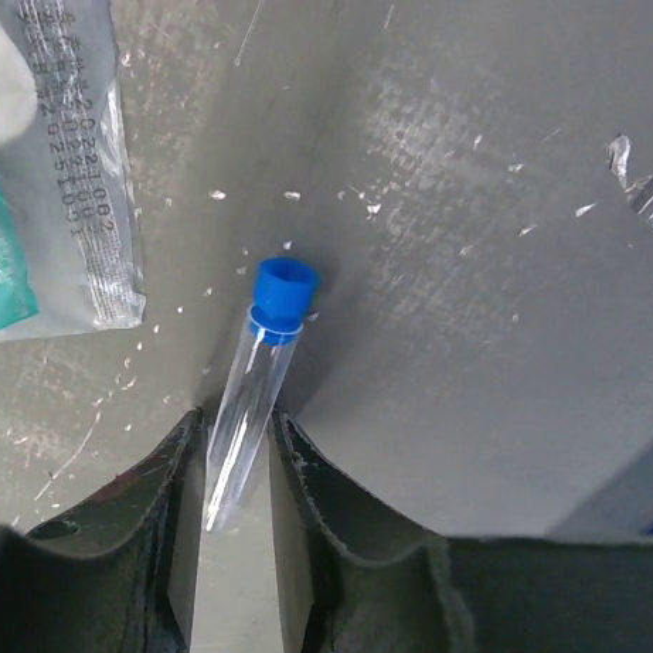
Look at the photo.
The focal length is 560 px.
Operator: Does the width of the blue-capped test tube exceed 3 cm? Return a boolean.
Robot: False
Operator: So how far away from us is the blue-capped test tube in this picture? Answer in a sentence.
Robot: The distance between the lens and the blue-capped test tube is 11.9 cm.
